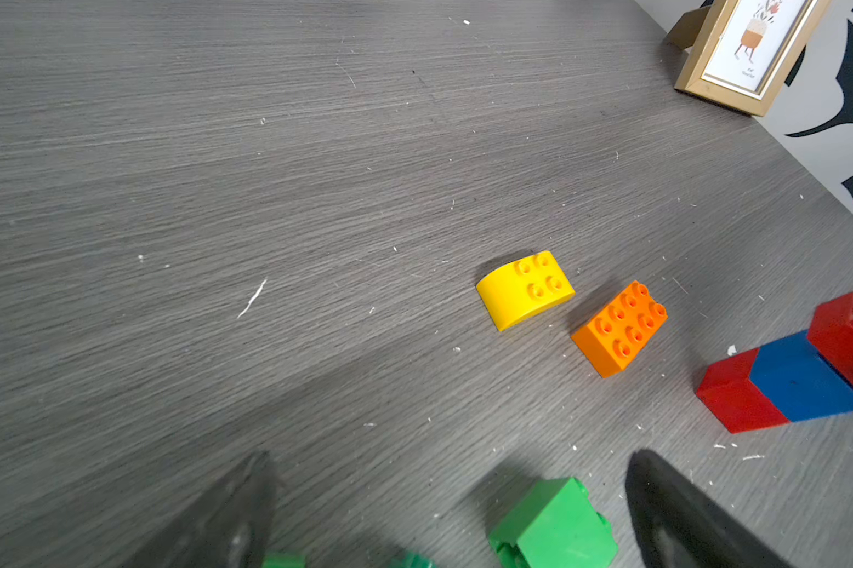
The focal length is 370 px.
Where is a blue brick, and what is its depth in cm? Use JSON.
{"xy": [795, 378], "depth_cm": 20.3}
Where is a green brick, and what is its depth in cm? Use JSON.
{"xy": [553, 544], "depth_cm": 15.1}
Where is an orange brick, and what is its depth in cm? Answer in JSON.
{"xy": [616, 334], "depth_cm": 23.0}
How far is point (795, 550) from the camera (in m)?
0.220
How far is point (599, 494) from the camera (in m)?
0.199
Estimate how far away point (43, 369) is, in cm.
15.2
